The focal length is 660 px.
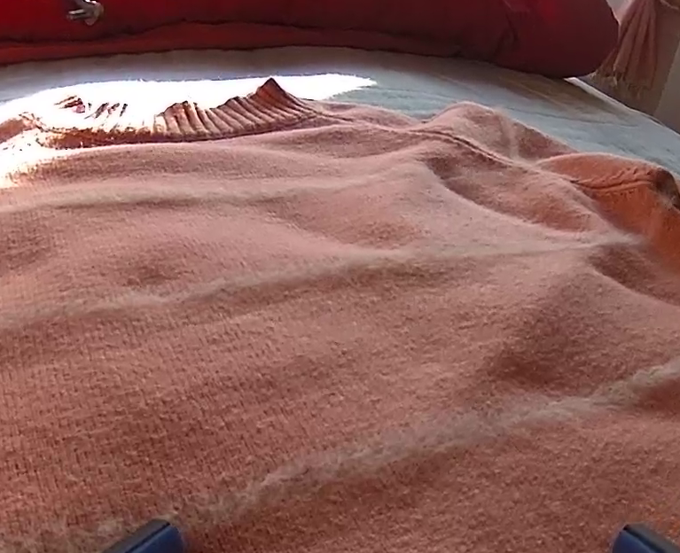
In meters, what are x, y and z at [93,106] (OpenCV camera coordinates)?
(-0.162, -0.115, 0.405)

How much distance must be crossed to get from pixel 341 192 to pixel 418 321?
11.6 centimetres

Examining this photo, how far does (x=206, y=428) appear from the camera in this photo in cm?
16.9

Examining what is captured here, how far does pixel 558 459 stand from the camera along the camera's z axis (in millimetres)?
181

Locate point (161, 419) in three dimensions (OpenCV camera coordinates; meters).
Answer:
(-0.048, 0.037, 0.170)

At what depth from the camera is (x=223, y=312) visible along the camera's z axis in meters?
0.217

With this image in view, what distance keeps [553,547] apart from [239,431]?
0.088 metres

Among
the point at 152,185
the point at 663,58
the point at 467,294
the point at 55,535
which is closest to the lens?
the point at 55,535

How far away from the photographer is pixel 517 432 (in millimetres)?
188

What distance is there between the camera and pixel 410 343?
21.5 cm

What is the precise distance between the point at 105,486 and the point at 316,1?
2.180ft

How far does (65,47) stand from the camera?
1.890ft

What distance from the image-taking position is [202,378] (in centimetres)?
18.6

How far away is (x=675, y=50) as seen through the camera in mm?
1803

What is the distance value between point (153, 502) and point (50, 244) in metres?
0.138

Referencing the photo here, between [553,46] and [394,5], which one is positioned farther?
[553,46]

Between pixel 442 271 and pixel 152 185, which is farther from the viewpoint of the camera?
pixel 152 185

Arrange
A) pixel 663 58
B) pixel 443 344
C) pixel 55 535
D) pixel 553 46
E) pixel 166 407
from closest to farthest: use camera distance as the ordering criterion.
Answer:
1. pixel 55 535
2. pixel 166 407
3. pixel 443 344
4. pixel 553 46
5. pixel 663 58

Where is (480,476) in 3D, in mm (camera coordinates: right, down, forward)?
(38, 54, 170)

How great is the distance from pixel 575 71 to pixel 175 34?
0.571 meters

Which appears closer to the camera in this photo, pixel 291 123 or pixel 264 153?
pixel 264 153

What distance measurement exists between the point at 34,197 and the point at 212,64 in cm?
34.5

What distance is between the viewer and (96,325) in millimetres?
200
